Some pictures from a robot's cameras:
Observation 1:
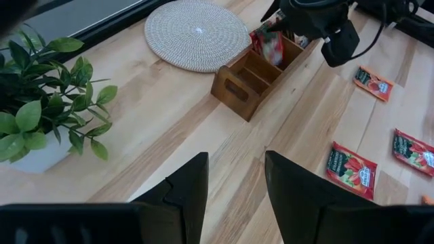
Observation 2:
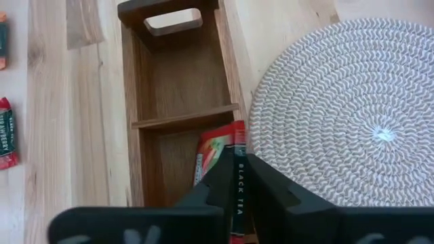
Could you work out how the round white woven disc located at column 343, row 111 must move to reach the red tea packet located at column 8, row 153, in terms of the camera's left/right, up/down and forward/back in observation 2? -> left 11.4 inches; down 1.4 inches; forward 1.1 inches
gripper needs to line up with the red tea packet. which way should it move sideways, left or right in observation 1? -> right
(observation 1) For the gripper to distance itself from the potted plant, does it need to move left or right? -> right
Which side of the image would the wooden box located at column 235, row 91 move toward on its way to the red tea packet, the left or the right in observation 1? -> right
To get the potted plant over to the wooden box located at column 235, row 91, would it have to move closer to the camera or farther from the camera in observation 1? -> farther
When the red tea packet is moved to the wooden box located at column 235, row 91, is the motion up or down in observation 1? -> up
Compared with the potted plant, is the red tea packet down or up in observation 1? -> down
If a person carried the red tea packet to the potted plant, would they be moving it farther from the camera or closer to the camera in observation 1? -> closer
